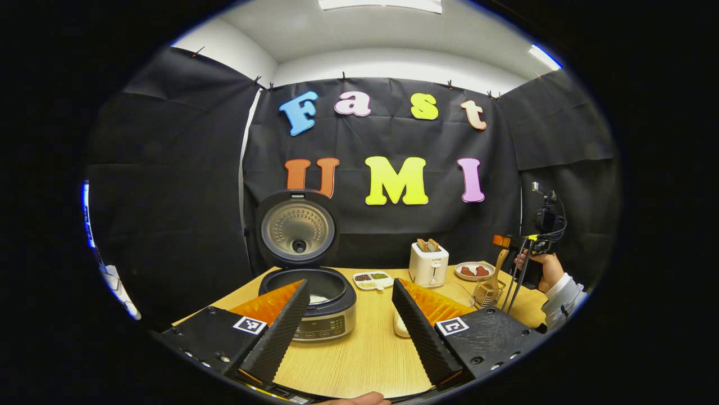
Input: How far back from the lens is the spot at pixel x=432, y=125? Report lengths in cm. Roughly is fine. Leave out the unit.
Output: 89
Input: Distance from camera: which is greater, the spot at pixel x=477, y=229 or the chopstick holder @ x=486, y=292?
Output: spot at pixel x=477, y=229
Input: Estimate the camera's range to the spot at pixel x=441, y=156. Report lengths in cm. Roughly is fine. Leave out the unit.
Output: 87
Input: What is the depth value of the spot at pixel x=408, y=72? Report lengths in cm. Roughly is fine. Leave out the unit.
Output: 93
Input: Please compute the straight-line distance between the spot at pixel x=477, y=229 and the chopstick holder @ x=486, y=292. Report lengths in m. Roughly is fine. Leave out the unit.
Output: 0.53
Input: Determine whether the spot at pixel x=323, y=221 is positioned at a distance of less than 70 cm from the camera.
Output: Yep.
